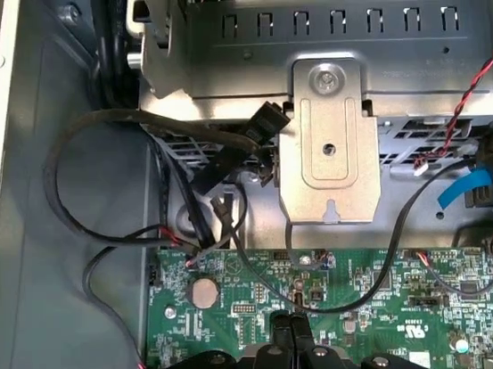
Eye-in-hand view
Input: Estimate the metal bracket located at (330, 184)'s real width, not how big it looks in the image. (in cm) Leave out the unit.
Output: 4.8
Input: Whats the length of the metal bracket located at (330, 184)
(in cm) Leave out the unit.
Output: 8.2
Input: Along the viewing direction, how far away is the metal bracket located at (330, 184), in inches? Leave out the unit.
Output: 6.7
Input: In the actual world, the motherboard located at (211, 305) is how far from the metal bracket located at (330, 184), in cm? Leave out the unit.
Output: 12.5
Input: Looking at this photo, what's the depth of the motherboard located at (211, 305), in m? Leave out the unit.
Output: 0.242
